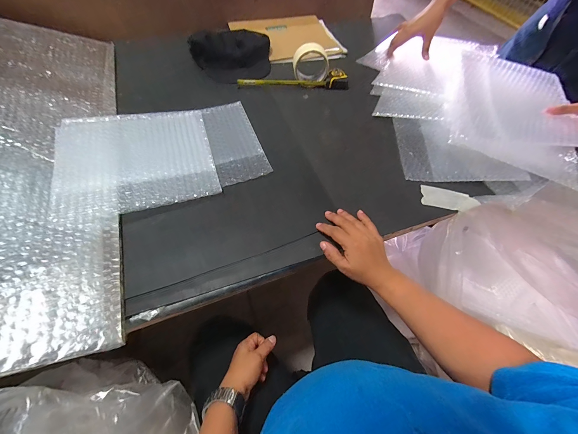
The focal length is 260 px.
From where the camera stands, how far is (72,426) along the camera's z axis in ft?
1.003

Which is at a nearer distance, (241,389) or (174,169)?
(241,389)

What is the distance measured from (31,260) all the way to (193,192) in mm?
231

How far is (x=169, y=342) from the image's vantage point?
501 millimetres

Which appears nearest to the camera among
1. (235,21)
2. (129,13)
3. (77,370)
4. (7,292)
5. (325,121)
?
(7,292)

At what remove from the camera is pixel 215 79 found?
66.1cm

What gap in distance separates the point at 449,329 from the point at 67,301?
0.500 meters

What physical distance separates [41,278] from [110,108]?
40.5 cm

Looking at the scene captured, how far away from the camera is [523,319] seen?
821 millimetres

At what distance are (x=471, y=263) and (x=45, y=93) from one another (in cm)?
122.5

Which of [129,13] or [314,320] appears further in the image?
[129,13]

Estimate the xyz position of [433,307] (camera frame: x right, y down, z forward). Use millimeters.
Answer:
(199, 124, 356)

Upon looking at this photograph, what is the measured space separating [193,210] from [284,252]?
174mm

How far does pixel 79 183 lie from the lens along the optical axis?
1.388ft

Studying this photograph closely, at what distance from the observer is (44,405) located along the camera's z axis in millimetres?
282

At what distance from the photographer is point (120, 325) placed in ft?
1.132

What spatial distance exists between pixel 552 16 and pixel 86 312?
105.3 centimetres

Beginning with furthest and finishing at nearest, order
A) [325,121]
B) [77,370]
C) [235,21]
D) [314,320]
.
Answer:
[235,21] > [314,320] > [325,121] > [77,370]

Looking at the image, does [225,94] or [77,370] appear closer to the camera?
[77,370]

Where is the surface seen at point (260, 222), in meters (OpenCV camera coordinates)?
(-0.051, 0.009, 0.455)

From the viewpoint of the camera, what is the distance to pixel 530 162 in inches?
18.48

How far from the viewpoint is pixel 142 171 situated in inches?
17.87

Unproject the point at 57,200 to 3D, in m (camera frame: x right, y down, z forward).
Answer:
(-0.364, -0.025, 0.406)
